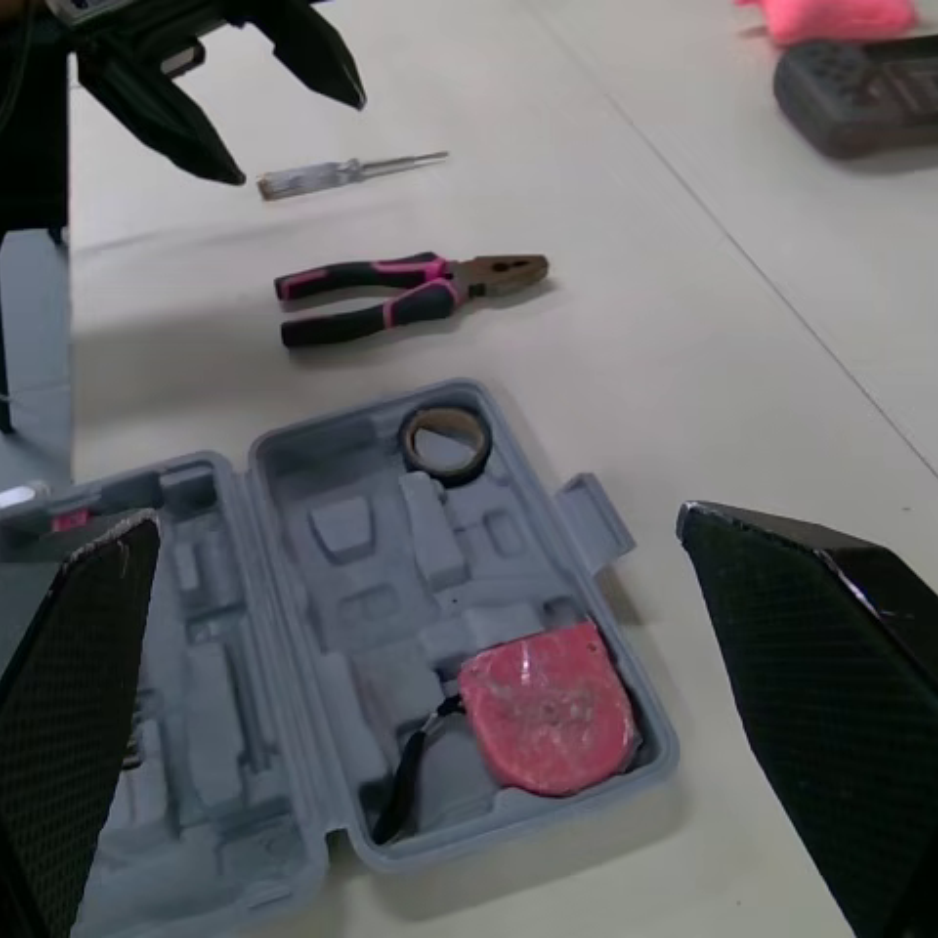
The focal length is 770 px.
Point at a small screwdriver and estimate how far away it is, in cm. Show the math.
Location: (352, 172)
Opposite edges: (259, 189), (446, 152)
Span in the image = sqrt((446 - 259)^2 + (189 - 152)^2) = 191 px
True span: about 12.9 cm
Distance from the camera = focal length * true span / span in the image = 770 * 12.9 / 191 = 52.0 cm
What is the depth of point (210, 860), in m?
0.264
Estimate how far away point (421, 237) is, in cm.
46.6
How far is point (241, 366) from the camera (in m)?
0.417
